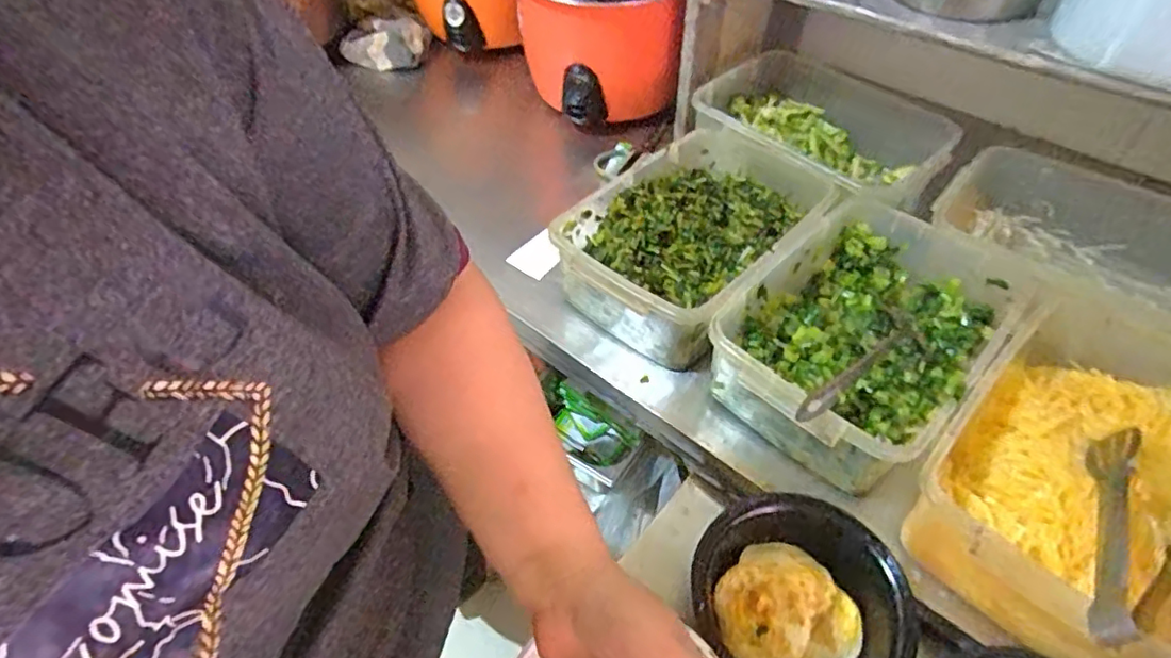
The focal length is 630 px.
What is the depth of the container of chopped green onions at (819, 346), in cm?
64.1
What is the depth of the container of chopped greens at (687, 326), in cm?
74.6
